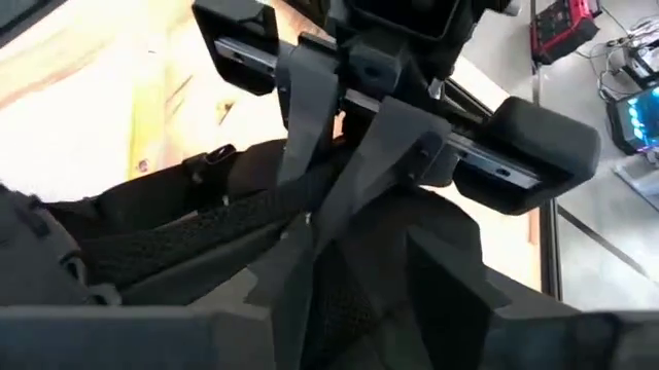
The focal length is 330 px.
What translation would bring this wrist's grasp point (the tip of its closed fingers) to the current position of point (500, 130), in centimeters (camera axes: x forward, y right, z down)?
(2.7, 6.0, -4.2)

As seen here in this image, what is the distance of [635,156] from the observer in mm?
3042

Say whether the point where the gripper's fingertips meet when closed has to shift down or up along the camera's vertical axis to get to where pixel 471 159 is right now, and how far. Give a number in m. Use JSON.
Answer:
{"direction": "up", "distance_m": 0.031}

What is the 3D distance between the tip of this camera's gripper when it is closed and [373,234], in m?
0.032

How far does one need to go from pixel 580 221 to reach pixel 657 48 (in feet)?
8.214

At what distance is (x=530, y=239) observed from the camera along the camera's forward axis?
56.6 cm

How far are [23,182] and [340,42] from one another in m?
0.276

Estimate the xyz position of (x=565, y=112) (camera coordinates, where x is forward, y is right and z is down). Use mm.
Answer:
(2714, 1957, -607)

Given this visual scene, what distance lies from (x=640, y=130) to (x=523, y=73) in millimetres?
1279

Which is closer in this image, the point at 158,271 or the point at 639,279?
the point at 158,271

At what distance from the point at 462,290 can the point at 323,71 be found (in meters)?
0.105

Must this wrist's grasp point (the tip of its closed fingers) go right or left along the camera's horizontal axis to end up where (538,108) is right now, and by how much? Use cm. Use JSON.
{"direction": "right", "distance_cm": 7.5}

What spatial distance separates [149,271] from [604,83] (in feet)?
14.043

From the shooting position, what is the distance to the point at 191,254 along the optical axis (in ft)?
0.313

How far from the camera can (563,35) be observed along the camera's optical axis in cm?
256.5

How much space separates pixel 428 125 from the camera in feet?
0.434

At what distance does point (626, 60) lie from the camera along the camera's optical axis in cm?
336.8

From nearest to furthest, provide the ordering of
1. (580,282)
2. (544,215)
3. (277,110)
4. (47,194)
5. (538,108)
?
(538,108), (47,194), (277,110), (544,215), (580,282)

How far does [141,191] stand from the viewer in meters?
0.279

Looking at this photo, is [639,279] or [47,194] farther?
[639,279]

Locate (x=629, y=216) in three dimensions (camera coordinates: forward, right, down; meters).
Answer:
(2.621, 2.399, 0.241)

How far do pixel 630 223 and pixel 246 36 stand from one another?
3431 mm

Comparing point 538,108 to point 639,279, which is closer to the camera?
point 538,108

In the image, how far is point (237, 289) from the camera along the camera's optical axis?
64 mm

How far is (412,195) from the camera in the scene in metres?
0.163

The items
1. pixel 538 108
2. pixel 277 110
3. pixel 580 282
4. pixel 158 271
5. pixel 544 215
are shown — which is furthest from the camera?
pixel 580 282

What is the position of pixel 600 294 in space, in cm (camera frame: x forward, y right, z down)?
(205.8, 170.4, 67.9)
